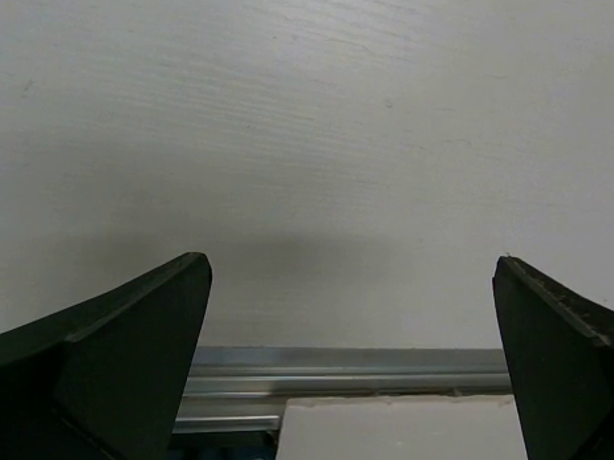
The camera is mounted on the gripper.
Prompt: How far in front of the tool tip does the metal rail near x=238, y=389 sit along the gripper's axis, ignoring sideways offset?
Response: 0.8 in.

Prompt: how much left or right till im lined up with the metal rail near x=238, y=389
A) right: 2.6 in
B) left: 2.6 in
Response: B

